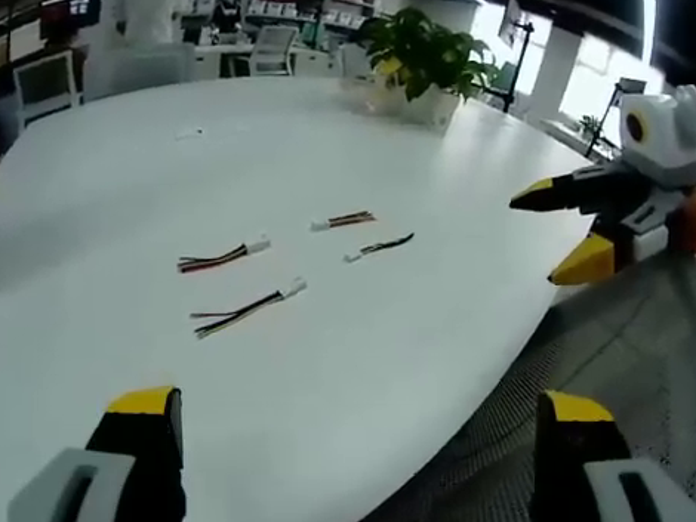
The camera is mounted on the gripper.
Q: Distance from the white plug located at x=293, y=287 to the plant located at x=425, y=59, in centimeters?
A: 67.8
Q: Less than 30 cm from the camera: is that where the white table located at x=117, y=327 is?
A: Yes.
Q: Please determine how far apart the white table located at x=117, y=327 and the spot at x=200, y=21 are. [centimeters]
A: 499.5
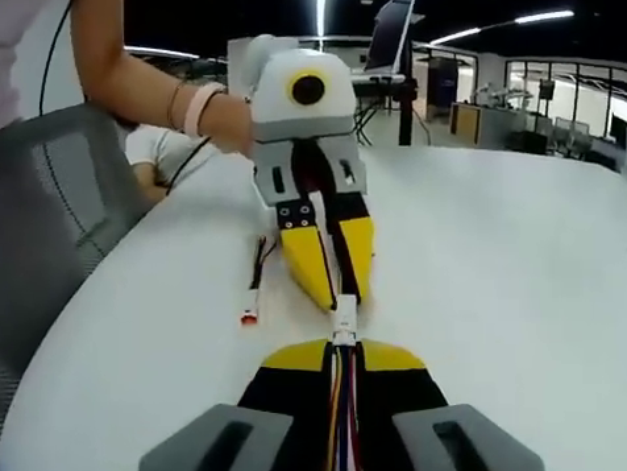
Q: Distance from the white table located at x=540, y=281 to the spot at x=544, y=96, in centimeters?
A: 470.1
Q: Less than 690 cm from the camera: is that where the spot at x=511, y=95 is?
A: Yes.
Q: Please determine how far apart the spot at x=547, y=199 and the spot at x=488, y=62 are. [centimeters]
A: 636.7
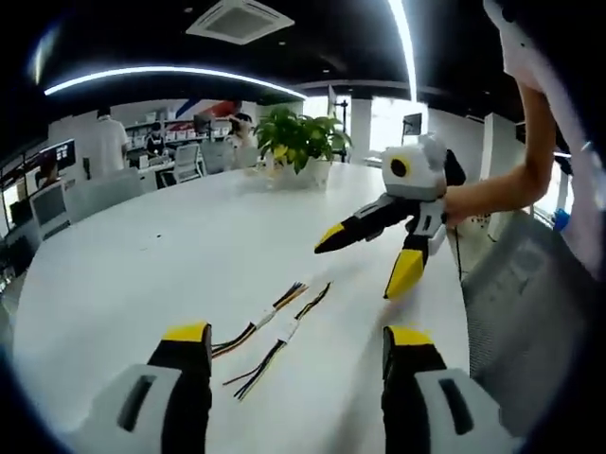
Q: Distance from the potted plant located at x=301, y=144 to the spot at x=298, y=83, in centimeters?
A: 495.2
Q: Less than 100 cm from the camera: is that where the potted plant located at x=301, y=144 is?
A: Yes.
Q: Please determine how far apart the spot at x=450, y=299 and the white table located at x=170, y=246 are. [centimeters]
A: 51.4
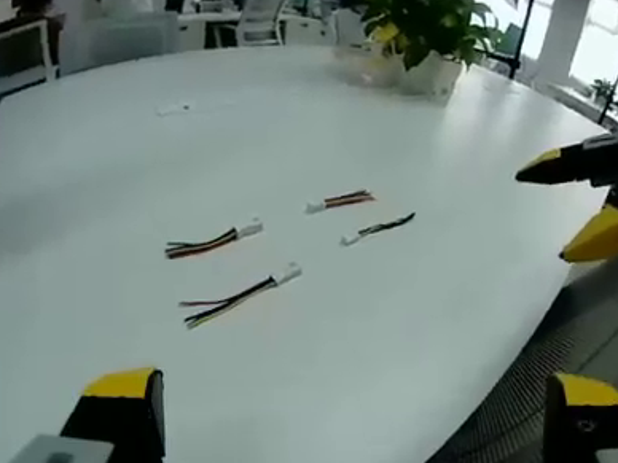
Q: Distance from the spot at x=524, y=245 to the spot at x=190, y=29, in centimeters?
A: 341.8
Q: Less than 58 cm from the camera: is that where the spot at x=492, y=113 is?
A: No.
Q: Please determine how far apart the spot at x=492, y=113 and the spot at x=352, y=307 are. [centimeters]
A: 75.2
